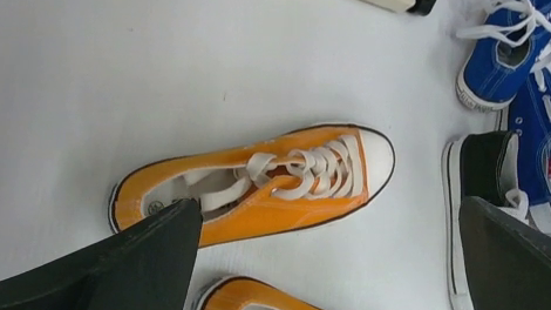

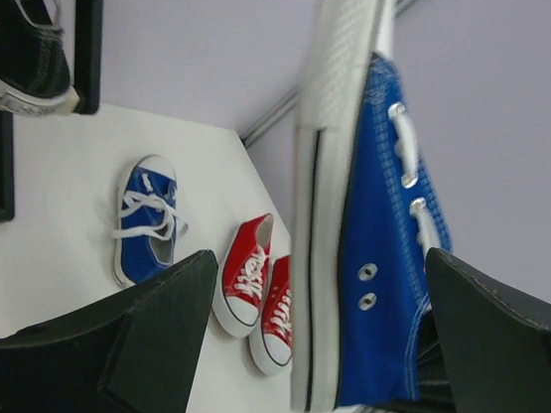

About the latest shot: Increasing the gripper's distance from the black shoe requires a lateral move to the right.
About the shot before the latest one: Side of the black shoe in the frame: right.
